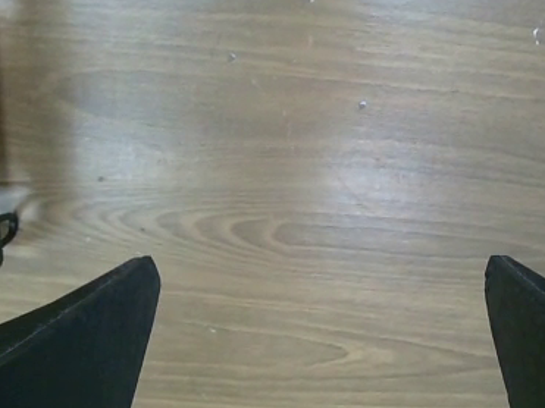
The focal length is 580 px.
- Guess how far the spot at (x=306, y=404) is from the lens. I need it in cm. Answer in JSON.
- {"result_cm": 37}
- What's the distance to the spot at (x=448, y=304) from the camera position? I need it in cm. Answer in JSON.
- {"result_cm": 33}
- How far is the spot at (x=337, y=328) from me, looking through this camera? I need it in cm. Answer in JSON.
- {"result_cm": 35}
- The spot at (x=441, y=40) is how far from the camera? I need it in cm. Answer in JSON.
- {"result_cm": 28}
- What's the camera depth reading for the spot at (x=237, y=335)? I need it in cm. Answer in JSON.
- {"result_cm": 35}
- Depth reading at the spot at (x=407, y=391)? I need it in cm. Answer in JSON.
- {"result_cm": 36}
- How far is the spot at (x=441, y=40) to the spot at (x=237, y=335)? I need it in cm. Answer in JSON.
- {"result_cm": 21}
- Need depth of the spot at (x=179, y=278) from the camera. I need it in cm. Answer in JSON.
- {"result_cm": 34}
